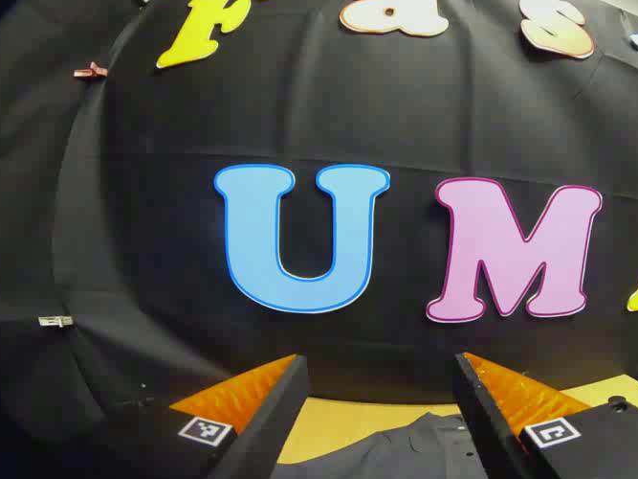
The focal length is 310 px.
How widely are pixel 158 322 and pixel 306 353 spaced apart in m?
0.398

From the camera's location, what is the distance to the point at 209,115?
57.2 centimetres

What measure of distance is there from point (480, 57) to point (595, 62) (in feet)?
0.990

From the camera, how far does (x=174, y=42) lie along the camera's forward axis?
56.9 cm

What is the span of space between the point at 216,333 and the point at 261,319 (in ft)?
0.468

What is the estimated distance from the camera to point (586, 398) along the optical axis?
46.1cm

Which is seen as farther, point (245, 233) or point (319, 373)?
point (319, 373)

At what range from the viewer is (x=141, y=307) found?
690 mm

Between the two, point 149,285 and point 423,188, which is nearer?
point 423,188

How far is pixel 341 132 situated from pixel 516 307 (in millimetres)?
499

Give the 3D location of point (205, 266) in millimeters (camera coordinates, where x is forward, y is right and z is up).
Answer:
(620, -245, -67)

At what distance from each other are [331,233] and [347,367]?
340 millimetres

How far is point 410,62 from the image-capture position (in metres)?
0.479

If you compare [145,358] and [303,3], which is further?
[145,358]

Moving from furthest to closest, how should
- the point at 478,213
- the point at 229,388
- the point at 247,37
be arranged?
the point at 247,37 > the point at 478,213 > the point at 229,388

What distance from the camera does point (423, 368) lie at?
57.0 centimetres

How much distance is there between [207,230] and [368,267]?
336 mm

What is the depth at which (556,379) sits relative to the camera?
49.0 cm

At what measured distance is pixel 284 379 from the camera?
123mm

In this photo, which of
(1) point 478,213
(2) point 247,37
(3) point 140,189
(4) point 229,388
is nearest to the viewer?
(4) point 229,388

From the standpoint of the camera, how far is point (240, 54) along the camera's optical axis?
54.5 centimetres

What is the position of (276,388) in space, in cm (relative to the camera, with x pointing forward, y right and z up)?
(11.4, -2.1, -7.0)

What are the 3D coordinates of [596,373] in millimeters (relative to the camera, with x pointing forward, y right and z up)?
(458, 660, -413)
